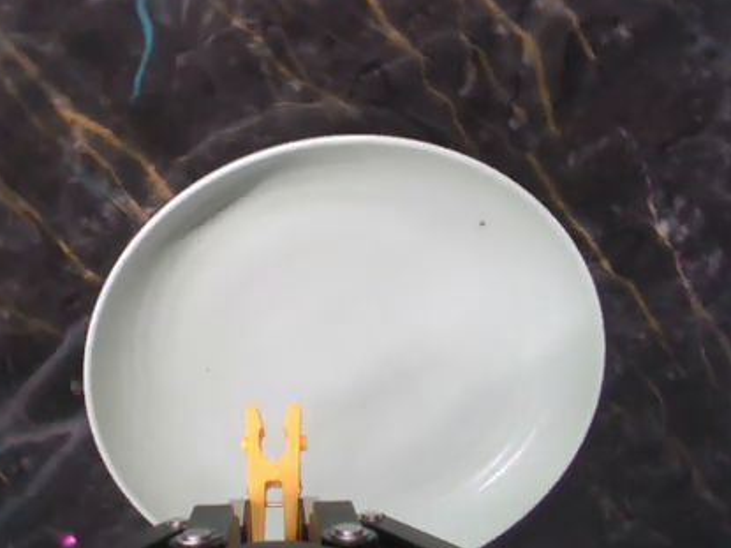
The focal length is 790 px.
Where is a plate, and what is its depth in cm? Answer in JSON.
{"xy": [354, 282], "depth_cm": 31.1}
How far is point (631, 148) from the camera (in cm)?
29.5
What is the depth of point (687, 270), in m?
0.318
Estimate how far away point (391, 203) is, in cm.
29.5
